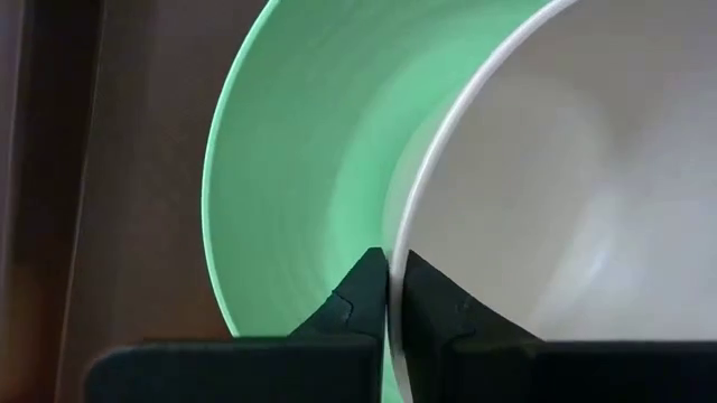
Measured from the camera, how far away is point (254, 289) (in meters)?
0.147

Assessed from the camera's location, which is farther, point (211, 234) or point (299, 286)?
point (299, 286)

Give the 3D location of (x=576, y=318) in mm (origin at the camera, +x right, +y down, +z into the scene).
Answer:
(98, 52, 164)

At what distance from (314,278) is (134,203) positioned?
87mm

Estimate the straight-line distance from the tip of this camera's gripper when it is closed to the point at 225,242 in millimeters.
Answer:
67

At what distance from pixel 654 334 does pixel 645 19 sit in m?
0.129

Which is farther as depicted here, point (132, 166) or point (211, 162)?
point (132, 166)

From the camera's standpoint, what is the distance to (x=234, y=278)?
140 millimetres

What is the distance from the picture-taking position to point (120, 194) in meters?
0.158

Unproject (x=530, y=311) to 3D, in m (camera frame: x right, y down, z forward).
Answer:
(0.077, 0.049, 0.164)

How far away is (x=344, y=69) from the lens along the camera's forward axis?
0.150m

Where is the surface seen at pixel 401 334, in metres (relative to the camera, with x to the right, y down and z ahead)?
(0.010, 0.032, 0.088)

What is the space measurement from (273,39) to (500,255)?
0.413 ft

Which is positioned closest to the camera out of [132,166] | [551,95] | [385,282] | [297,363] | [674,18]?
[297,363]

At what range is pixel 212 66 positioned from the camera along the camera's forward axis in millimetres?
152

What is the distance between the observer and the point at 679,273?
15.7 centimetres

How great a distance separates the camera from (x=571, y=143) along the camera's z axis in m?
0.152

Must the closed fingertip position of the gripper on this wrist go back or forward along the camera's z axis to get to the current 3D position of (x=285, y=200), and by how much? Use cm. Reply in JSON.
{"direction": "forward", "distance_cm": 4.7}

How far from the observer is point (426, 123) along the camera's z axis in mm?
167

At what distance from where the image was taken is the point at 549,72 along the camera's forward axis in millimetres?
127

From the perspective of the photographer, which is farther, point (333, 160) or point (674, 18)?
point (333, 160)

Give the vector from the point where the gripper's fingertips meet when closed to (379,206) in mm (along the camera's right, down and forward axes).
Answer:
(-1, -18, 68)

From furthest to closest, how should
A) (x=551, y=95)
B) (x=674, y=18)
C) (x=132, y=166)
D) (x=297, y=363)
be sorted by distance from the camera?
(x=132, y=166)
(x=551, y=95)
(x=674, y=18)
(x=297, y=363)

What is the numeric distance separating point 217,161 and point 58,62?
7.5 centimetres

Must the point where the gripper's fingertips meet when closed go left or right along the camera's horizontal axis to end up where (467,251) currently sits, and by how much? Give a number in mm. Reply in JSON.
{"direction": "right", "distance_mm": 35}

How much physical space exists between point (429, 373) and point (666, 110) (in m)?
0.144

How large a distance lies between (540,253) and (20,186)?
217 millimetres
